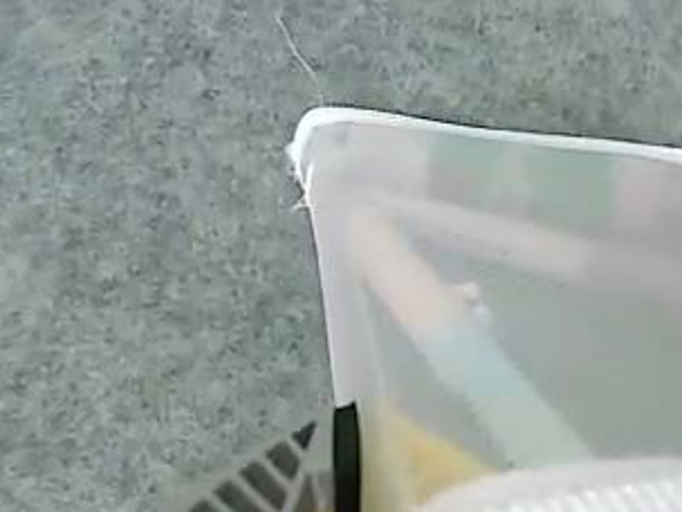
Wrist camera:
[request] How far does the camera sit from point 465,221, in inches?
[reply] Roughly 10.4 inches.
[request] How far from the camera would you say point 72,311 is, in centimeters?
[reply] 27.1 centimeters, roughly.
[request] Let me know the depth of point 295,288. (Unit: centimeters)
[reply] I'd estimate 27.9 centimeters.
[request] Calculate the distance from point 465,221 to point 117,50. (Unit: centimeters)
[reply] It's about 10.2 centimeters.
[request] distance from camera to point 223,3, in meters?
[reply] It's about 0.278 meters away.
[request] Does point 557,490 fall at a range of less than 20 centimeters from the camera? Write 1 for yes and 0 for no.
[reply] 1
